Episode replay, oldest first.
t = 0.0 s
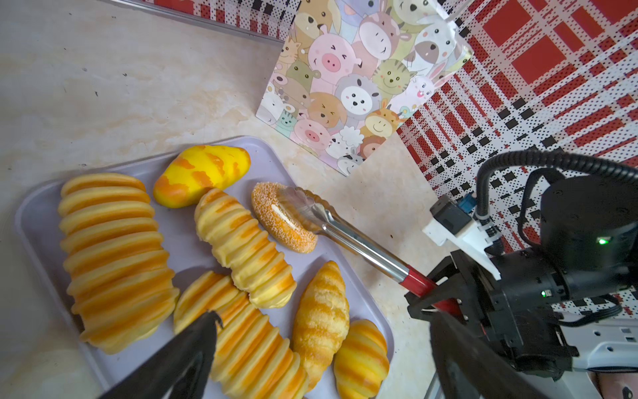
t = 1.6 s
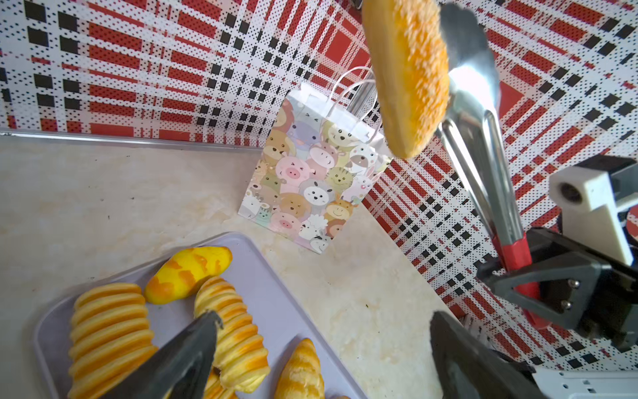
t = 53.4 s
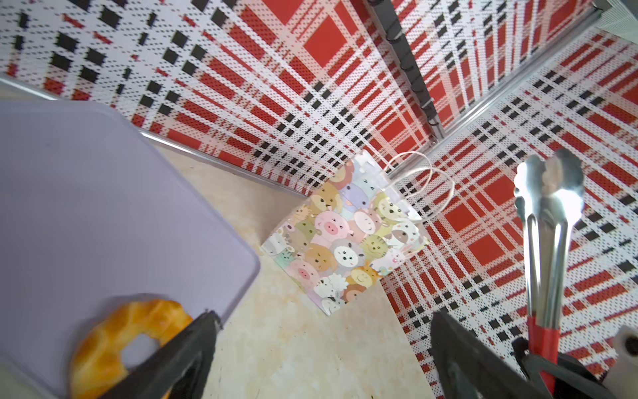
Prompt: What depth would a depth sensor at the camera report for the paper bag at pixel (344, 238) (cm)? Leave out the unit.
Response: 41.1

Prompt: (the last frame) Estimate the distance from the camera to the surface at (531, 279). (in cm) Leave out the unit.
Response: 26.7

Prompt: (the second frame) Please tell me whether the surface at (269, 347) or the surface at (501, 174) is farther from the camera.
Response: surface at (269, 347)

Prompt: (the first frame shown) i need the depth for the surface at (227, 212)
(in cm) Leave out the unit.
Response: 23.9

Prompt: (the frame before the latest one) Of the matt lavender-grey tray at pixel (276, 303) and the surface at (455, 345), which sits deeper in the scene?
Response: matt lavender-grey tray at pixel (276, 303)

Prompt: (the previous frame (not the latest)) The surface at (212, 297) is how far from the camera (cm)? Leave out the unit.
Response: 30.2

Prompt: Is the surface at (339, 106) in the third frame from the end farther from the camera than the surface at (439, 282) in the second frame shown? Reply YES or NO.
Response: NO

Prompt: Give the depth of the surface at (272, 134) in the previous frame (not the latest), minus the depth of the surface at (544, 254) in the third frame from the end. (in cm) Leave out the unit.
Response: 13.8

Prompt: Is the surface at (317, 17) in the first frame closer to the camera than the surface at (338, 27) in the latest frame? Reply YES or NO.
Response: YES

